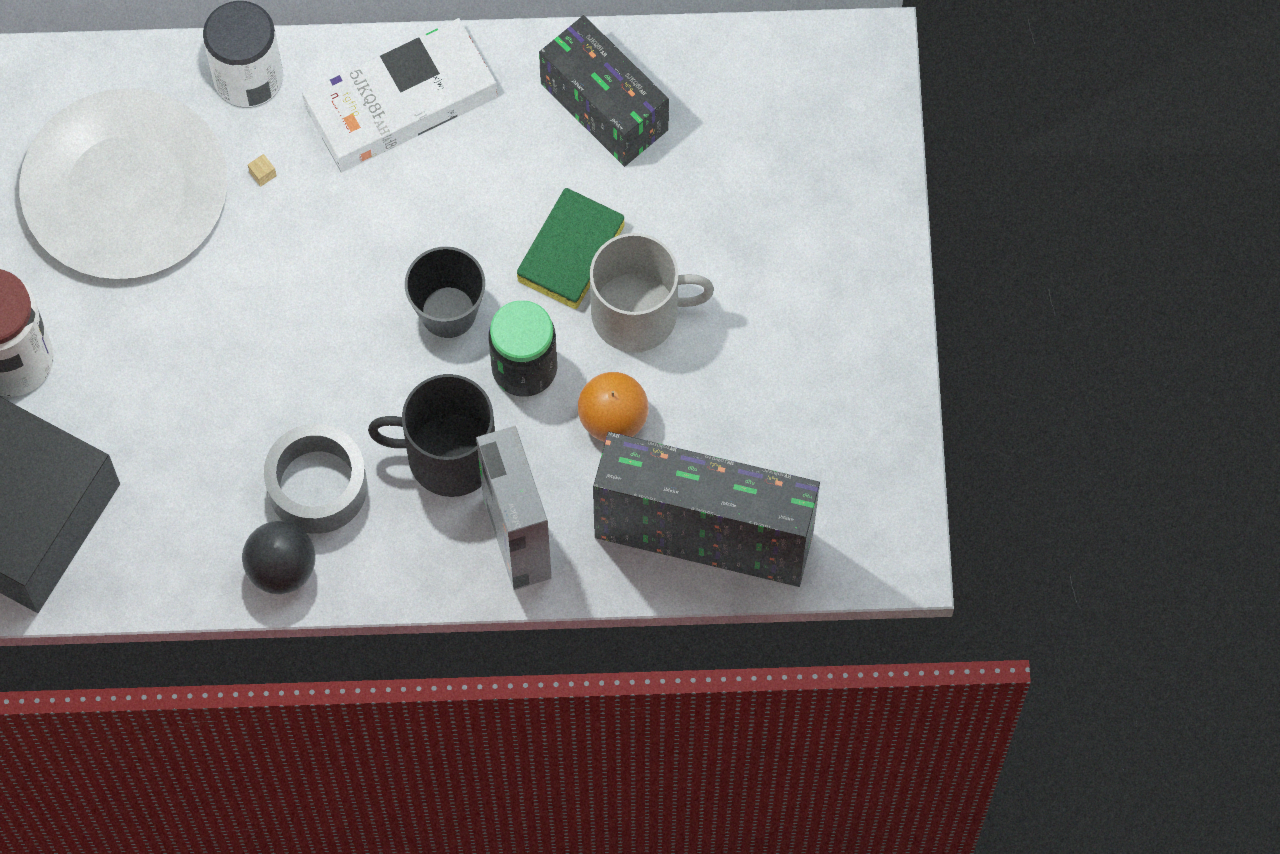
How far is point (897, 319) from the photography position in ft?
13.060

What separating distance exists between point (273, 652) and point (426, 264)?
989 millimetres

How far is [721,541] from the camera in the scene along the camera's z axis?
380.7 cm

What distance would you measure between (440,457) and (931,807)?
1.950 ft

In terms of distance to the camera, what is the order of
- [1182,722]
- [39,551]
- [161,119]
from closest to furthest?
[39,551], [161,119], [1182,722]

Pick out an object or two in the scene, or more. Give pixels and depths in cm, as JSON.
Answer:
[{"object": "box", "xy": [704, 509], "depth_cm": 374.3}]

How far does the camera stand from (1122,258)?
4.973 metres

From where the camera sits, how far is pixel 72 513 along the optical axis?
3.815m

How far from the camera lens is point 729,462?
3.759 m

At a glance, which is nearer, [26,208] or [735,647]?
[26,208]

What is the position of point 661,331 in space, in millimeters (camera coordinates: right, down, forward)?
(22, -97, 3940)

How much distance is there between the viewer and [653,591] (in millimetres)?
3878

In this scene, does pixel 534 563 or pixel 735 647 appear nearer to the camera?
pixel 534 563

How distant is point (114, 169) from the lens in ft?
13.237

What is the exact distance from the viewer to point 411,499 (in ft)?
12.836

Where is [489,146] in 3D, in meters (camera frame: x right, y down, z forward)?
(-0.158, -0.294, 4.048)

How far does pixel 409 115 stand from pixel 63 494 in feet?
1.803

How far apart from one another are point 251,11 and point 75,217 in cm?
28.3
